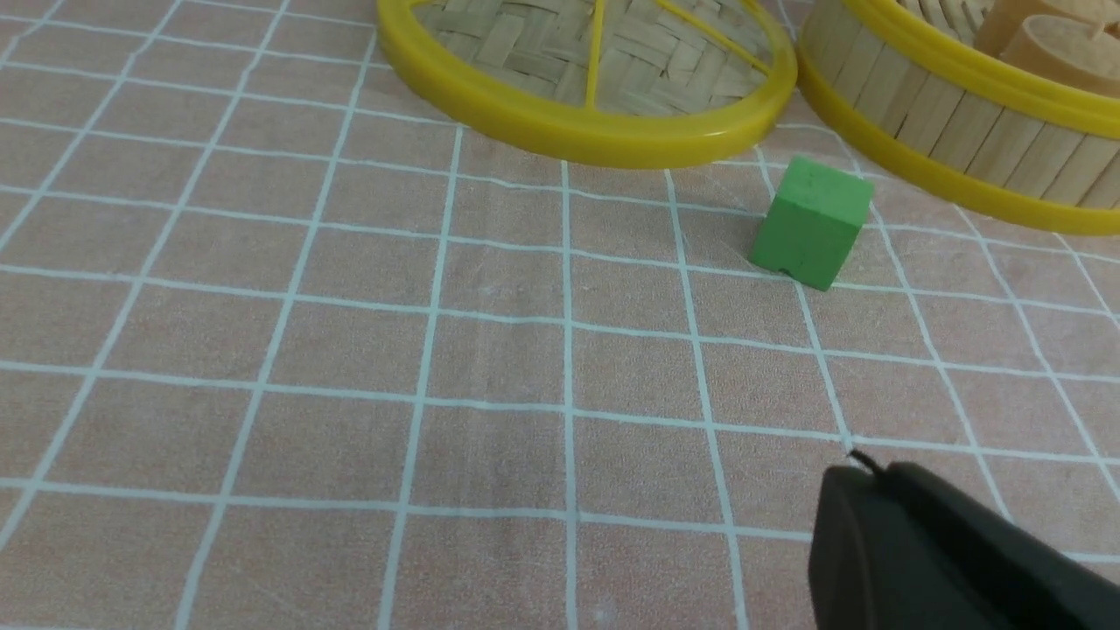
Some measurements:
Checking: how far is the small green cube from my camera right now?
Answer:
304mm
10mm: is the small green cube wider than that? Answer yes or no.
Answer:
Yes
